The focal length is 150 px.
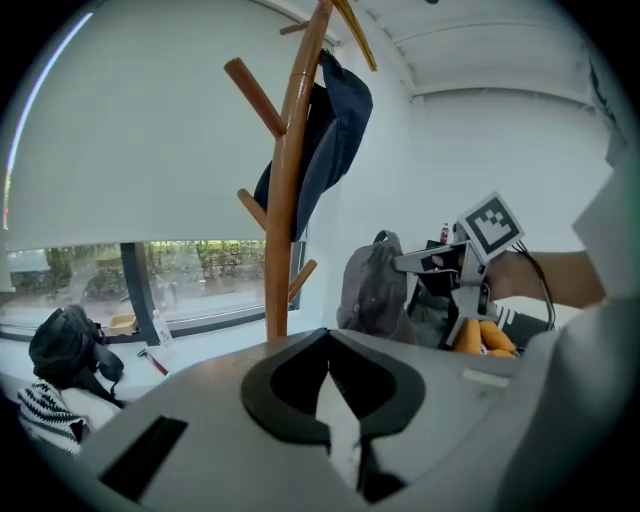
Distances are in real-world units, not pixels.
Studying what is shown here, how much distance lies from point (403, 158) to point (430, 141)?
48.4 cm

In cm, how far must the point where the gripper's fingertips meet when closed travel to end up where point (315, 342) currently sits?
2.4

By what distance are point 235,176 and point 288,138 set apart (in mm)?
617

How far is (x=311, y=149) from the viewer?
0.15 m

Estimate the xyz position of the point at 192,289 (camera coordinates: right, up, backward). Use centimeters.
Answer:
(-85.3, -22.8, -81.1)

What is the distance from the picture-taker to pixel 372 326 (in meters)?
0.24

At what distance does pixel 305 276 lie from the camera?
25.0 cm

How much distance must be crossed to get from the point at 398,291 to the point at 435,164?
170.2cm

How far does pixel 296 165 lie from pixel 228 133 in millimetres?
698

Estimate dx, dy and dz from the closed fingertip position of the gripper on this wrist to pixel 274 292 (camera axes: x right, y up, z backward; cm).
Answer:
(-6.6, 0.7, -7.0)

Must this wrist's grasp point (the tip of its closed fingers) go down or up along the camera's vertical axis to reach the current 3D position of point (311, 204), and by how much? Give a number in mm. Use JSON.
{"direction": "up", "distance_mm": 108}

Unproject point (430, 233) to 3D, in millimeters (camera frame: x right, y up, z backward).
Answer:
(1083, 215, -1300)

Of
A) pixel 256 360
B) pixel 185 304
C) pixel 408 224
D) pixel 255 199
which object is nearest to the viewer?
pixel 256 360

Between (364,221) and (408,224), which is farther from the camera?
(408,224)

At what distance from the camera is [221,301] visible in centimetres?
93.5

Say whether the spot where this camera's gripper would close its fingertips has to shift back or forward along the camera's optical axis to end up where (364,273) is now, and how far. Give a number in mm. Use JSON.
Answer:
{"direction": "forward", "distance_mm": 138}

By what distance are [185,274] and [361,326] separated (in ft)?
3.50

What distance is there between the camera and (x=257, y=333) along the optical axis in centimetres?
79.1

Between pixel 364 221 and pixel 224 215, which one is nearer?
pixel 224 215

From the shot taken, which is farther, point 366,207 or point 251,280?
point 251,280

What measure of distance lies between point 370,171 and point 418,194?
839mm

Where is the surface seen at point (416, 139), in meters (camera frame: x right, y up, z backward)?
(1.056, 1.285, -1.264)

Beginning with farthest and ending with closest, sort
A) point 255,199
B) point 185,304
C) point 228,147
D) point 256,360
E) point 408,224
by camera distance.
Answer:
point 408,224, point 185,304, point 228,147, point 255,199, point 256,360

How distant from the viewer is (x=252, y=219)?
2.281ft

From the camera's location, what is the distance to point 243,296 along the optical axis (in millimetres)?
1035

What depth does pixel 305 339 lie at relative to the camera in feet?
0.29

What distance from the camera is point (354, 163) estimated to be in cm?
76.0
